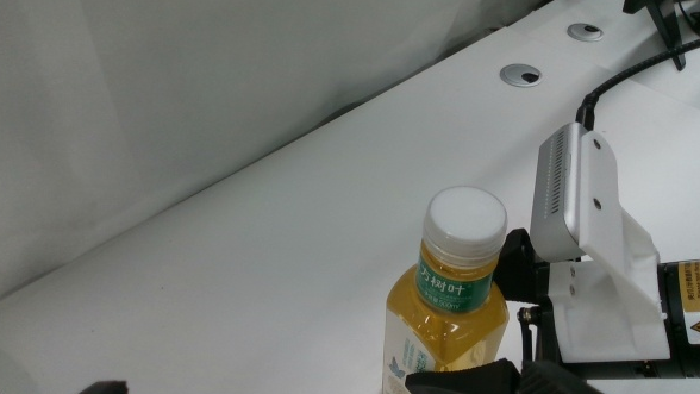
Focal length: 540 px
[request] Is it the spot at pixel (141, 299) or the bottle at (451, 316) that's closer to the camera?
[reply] bottle at (451, 316)
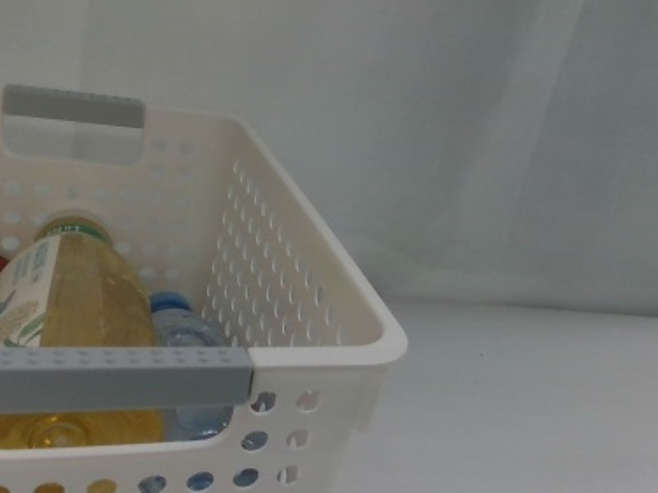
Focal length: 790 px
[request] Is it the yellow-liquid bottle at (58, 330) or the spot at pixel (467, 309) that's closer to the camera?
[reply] yellow-liquid bottle at (58, 330)
